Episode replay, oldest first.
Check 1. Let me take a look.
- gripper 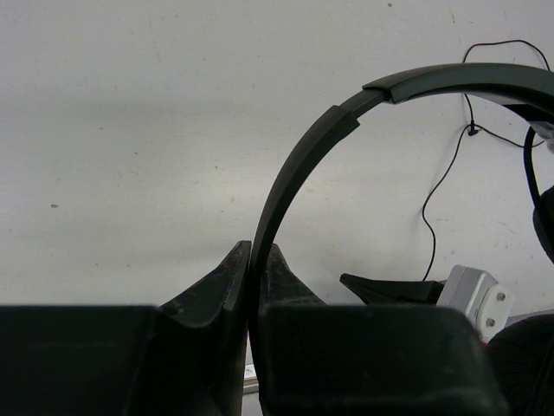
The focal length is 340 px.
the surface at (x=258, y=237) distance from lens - 10.9 centimeters
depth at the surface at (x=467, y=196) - 51.0 centimeters
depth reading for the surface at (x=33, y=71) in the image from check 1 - 38.0 centimeters
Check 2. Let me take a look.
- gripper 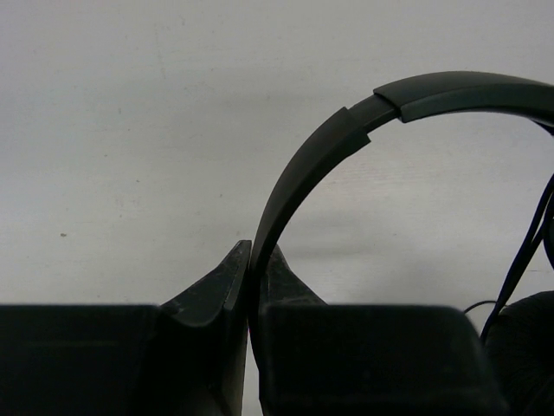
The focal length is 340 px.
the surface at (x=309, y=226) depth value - 36.0 centimeters
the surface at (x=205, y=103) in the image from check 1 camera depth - 42.5 centimeters
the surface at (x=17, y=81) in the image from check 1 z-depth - 37.6 centimeters
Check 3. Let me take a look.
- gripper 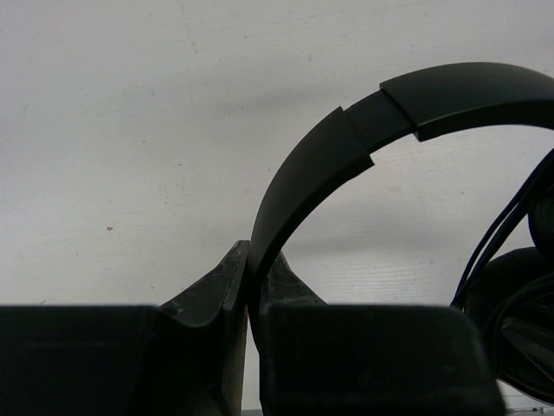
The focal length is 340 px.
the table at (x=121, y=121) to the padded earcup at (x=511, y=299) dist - 37.1 centimeters
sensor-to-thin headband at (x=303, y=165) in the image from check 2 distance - 9.7 centimeters
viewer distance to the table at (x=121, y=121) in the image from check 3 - 36.6 centimeters
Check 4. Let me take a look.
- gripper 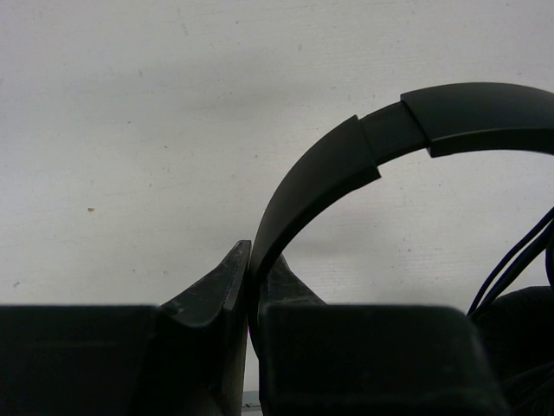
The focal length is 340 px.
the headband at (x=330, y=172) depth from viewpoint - 8.6 centimeters
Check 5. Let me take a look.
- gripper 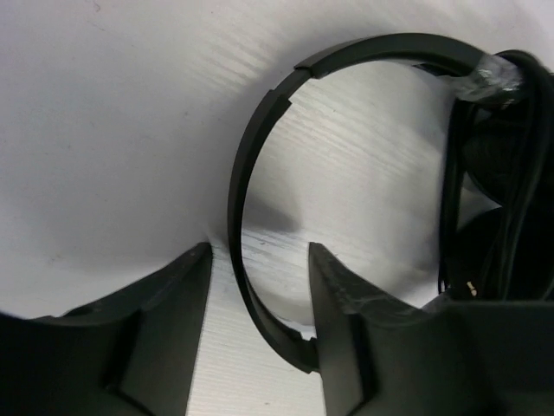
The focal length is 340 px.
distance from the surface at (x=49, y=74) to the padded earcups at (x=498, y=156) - 16.2 centimeters
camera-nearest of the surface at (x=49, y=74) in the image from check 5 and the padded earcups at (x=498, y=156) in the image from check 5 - the surface at (x=49, y=74) in the image from check 5
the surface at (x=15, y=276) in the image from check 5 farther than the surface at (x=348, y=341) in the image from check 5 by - 6.4 centimeters
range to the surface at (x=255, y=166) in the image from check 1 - 43.5 centimeters
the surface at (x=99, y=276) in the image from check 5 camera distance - 14.3 centimeters
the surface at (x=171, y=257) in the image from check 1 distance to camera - 40.3 centimeters
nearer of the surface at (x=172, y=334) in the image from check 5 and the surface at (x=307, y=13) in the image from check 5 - the surface at (x=172, y=334) in the image from check 5
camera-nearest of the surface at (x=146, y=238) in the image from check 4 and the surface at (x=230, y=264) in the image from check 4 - the surface at (x=230, y=264) in the image from check 4
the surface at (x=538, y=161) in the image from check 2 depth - 34.3 centimeters
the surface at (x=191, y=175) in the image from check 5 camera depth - 13.5 centimeters
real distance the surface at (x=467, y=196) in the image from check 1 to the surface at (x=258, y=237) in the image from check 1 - 50.2 centimeters
